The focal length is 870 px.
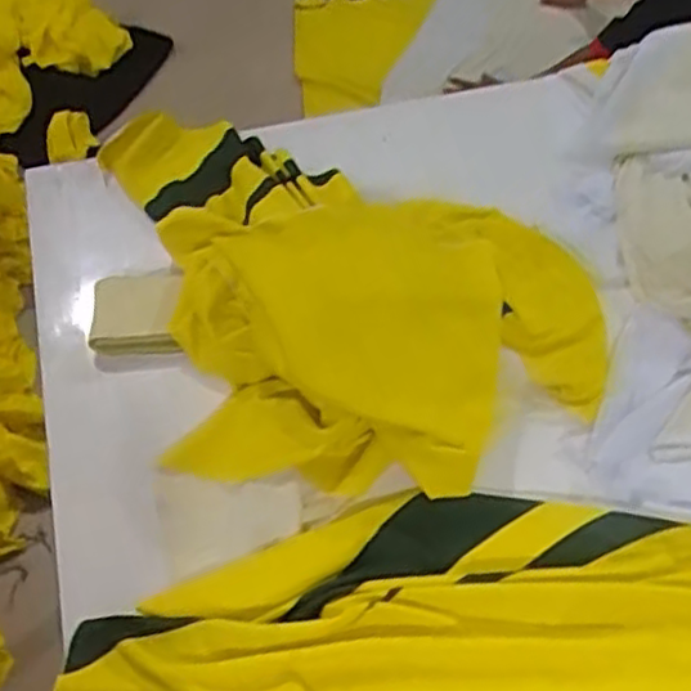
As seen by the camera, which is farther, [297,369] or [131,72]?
[131,72]

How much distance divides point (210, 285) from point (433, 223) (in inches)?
7.91

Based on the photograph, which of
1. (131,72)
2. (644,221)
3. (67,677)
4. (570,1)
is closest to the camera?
(67,677)

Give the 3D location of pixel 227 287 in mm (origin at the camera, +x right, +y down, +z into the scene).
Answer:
(-96, -47, 702)

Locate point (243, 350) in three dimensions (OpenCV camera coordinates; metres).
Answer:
(-0.081, 0.004, 0.693)

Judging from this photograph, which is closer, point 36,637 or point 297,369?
point 297,369

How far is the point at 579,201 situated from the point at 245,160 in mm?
325

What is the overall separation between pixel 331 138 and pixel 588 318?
0.307 meters

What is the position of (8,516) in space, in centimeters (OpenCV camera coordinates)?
(-57.6, 29.2, 149.1)

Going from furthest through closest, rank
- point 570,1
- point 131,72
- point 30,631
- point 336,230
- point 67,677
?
1. point 131,72
2. point 570,1
3. point 30,631
4. point 336,230
5. point 67,677

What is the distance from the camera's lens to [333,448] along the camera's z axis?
2.148 feet

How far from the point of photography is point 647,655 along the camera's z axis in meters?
0.591

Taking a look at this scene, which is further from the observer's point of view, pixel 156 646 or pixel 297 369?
pixel 297 369

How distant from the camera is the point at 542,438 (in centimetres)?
68.5

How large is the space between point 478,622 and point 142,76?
94.58 inches

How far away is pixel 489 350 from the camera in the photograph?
0.660 m

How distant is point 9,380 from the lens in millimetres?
1556

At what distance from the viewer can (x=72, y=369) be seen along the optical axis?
2.435ft

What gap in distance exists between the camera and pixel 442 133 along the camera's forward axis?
898 millimetres

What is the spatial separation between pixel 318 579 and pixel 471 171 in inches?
19.77

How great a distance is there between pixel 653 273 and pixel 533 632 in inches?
13.26

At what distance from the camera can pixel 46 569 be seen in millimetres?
1476

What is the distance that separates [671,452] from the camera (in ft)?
2.210
